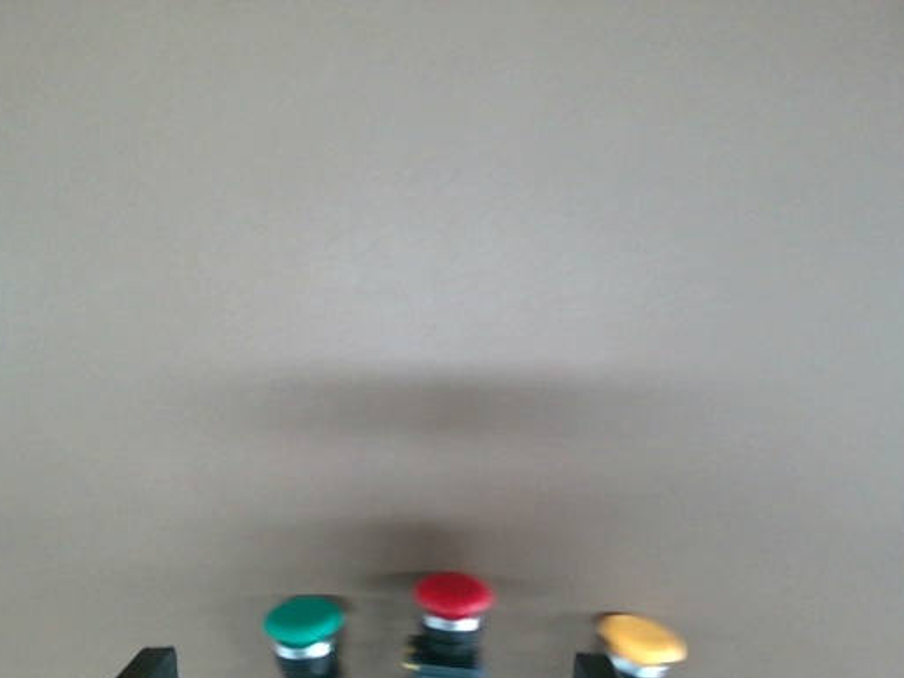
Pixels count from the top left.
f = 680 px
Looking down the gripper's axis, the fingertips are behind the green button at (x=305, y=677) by 16.7 centimetres.
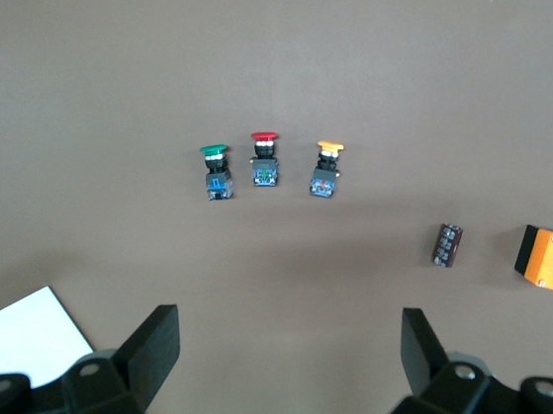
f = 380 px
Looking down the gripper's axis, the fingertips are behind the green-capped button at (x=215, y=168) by 40.0 centimetres.
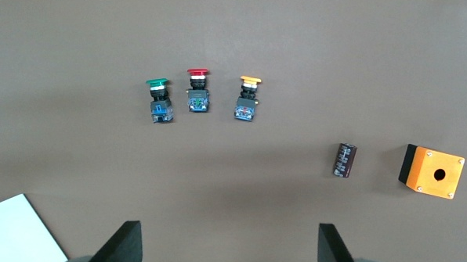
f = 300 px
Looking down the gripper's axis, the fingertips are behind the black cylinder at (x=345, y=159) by 39.3 centimetres.
